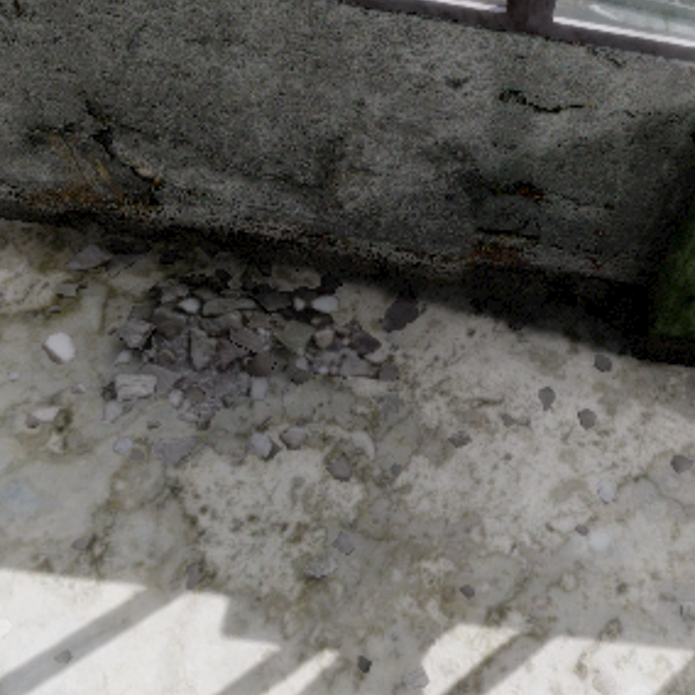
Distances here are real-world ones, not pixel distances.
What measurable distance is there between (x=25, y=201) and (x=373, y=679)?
4914 millimetres

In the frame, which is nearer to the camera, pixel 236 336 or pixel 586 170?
pixel 586 170

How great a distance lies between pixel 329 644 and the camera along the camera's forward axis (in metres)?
5.40

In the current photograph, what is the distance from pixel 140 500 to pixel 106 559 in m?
0.46

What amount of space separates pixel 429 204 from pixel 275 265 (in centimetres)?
165

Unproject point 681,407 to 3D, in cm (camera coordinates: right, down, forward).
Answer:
(288, 52, 632)

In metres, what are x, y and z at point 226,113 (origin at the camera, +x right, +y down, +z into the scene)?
(-0.81, -1.68, 6.01)

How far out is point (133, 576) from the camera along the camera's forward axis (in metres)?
5.75

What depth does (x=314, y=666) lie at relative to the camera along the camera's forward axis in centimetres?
533

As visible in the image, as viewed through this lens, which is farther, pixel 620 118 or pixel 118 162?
pixel 118 162

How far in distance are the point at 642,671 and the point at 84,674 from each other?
147 inches

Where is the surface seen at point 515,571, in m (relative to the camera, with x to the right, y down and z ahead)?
(1.25, 1.66, 5.61)

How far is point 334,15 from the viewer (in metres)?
5.13

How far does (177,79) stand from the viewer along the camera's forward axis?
585 centimetres

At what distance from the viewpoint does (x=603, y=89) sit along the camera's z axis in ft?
16.6

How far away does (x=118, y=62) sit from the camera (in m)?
5.85

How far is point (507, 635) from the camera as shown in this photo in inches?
211

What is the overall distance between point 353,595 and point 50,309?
3.49m

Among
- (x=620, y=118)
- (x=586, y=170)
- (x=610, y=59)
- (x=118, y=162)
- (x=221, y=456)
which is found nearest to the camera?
(x=610, y=59)

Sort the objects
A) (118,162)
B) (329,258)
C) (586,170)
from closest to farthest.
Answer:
(586,170)
(118,162)
(329,258)

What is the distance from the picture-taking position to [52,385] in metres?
6.63

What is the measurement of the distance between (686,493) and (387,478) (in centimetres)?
240

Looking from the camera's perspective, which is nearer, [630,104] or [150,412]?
[630,104]
